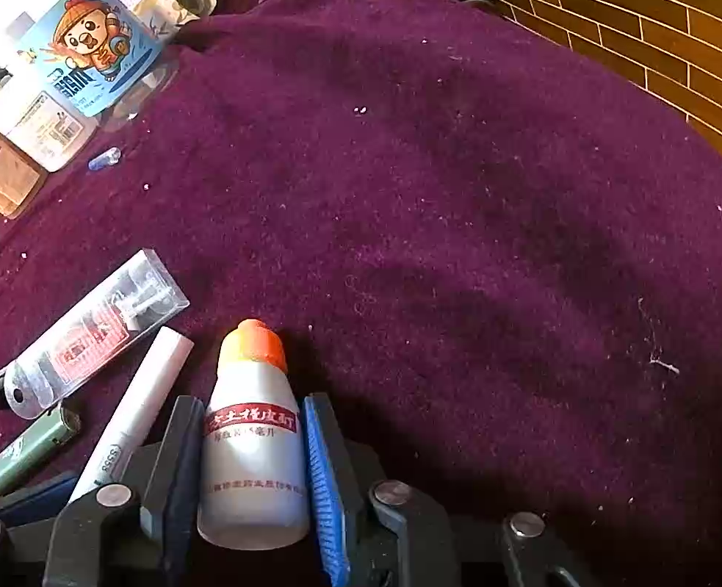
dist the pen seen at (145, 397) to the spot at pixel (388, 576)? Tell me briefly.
~10.8 centimetres
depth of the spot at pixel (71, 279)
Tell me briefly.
It's 23.7 centimetres away.
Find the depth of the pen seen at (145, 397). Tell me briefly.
It's 13.9 centimetres away.
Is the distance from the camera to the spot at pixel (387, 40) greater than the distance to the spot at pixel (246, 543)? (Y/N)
Y
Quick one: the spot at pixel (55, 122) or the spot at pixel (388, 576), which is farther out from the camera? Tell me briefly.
The spot at pixel (55, 122) lies farther out.
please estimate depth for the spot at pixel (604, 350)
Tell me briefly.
Maybe 9.7 centimetres.
